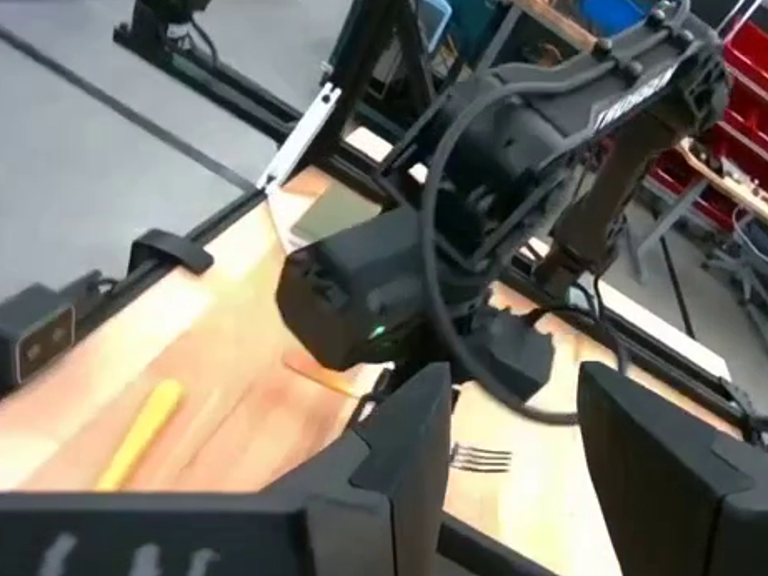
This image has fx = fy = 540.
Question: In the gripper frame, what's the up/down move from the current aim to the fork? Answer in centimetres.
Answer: down by 25.5cm

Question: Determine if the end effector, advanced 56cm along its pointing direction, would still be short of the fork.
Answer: no

